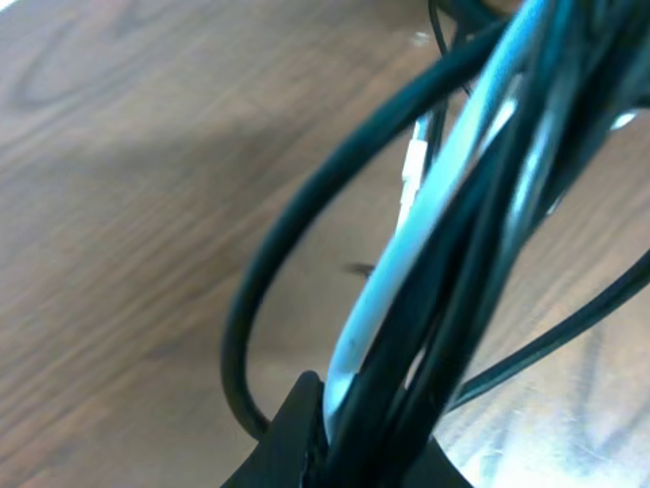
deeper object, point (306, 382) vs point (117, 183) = point (117, 183)
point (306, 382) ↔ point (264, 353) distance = 20 centimeters
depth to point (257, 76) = 36 centimeters
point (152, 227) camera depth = 32 centimeters
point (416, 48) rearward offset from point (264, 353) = 7 centimeters
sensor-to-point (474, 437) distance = 25 centimeters
